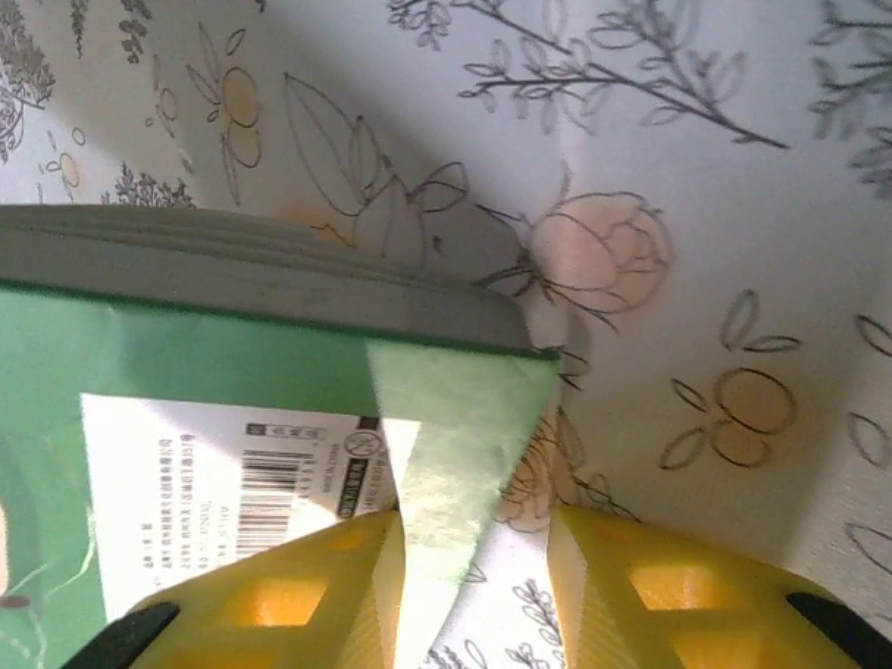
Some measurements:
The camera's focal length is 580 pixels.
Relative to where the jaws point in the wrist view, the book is 35 mm up.
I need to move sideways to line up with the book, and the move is 31 mm to the left.
